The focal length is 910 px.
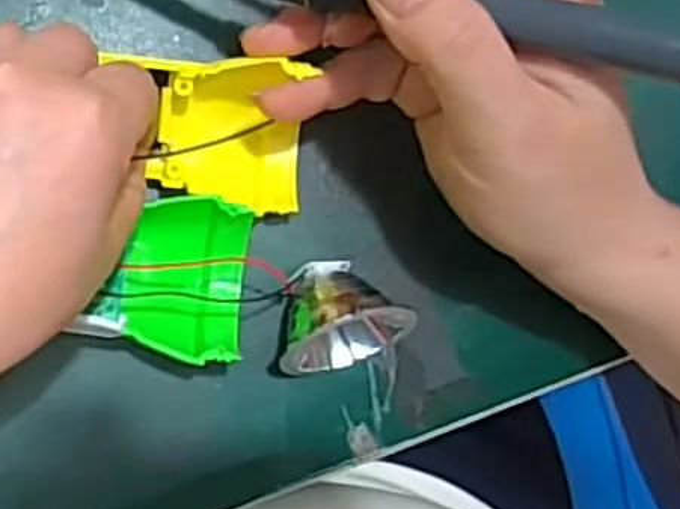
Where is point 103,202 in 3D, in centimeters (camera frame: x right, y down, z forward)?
(-5.8, -1.3, 22.0)

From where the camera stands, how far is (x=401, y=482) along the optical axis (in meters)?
0.398

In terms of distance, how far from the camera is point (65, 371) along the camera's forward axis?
29.5cm

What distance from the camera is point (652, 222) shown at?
0.929 feet

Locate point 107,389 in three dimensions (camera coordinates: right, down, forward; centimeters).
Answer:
(-7.7, 4.5, 29.9)

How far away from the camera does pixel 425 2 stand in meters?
0.233

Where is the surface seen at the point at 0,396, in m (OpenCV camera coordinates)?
(-0.112, 0.048, 0.292)

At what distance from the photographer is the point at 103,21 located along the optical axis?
30.1 centimetres

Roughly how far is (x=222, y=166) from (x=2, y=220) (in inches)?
4.36

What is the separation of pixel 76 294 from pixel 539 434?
40.5 centimetres

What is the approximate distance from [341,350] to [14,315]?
12.5cm

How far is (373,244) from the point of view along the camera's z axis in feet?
1.055

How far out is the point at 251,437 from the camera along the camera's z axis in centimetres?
31.4

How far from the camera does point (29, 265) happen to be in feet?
0.676

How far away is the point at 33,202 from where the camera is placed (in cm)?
20.3
